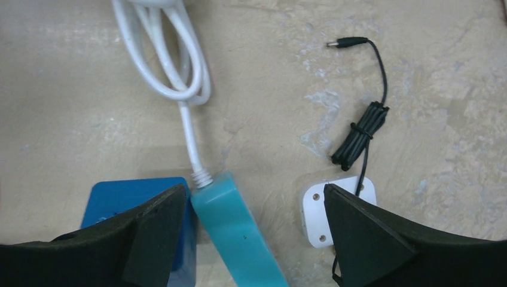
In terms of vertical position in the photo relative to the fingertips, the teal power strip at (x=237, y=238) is further down.
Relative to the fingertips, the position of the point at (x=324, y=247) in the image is lower.
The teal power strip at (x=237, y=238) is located 4.9 cm from the end effector's fingertips.
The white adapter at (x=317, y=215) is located 8.9 cm from the end effector's fingertips.
